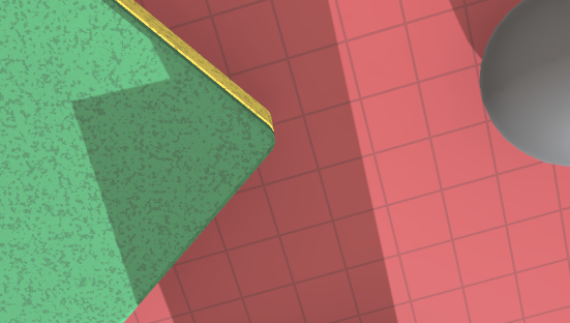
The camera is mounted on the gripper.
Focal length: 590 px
(1) How far is pixel <312, 103> from where the picture was taken? Use a full sentence.
Solution: Pixel <312, 103> has a depth from the camera of 147 millimetres.
(2) How far is the sponge at <26, 182> from where the picture was taken? Use a full sentence.
Solution: The sponge at <26, 182> has a depth from the camera of 123 millimetres.
(3) How far is pixel <459, 81> from where the picture was taken? Use a full sentence.
Solution: Pixel <459, 81> has a depth from the camera of 148 millimetres.
